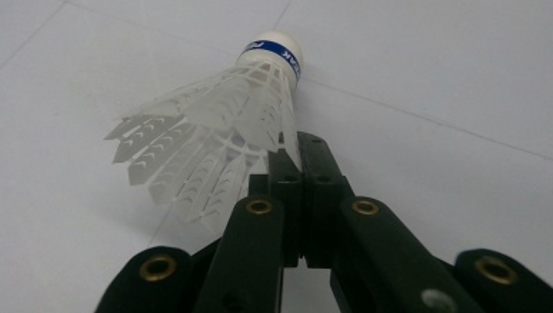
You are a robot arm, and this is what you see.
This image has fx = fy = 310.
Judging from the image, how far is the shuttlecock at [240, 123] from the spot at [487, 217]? 10.1 centimeters
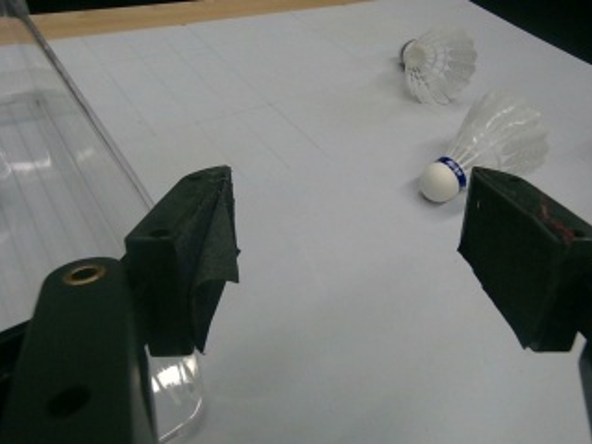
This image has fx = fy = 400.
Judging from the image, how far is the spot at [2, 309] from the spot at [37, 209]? 5.8 centimeters
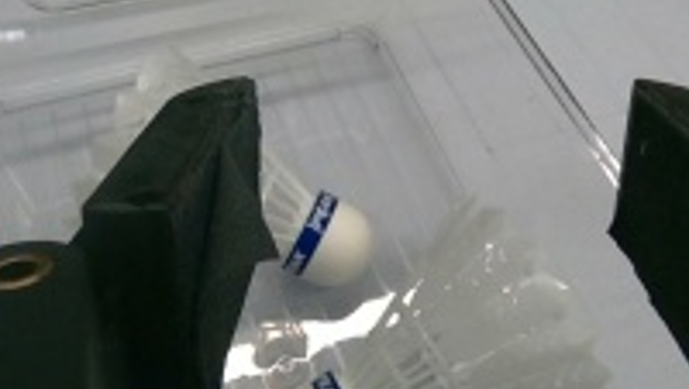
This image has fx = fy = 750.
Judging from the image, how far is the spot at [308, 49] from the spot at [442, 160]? 7.0 centimeters
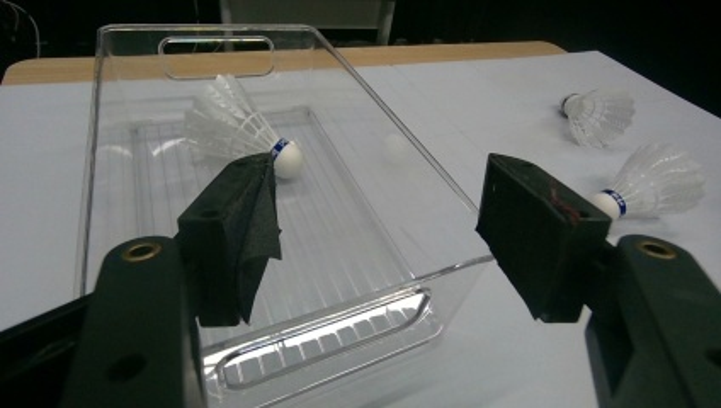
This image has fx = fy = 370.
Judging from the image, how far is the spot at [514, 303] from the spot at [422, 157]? 11.4 centimeters
